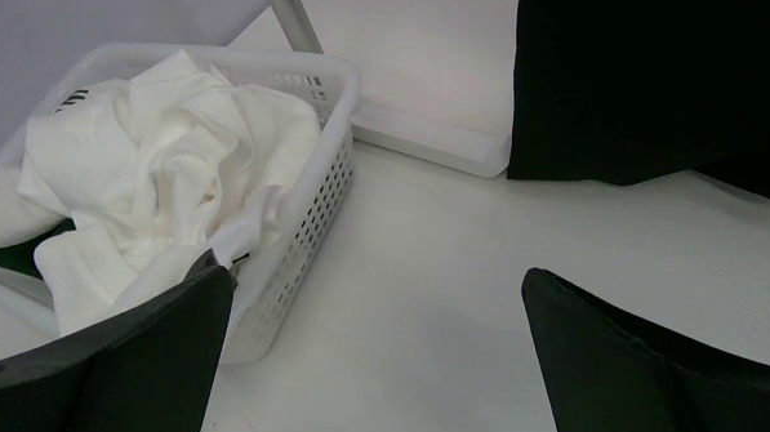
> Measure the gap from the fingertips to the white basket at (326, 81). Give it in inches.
11.2
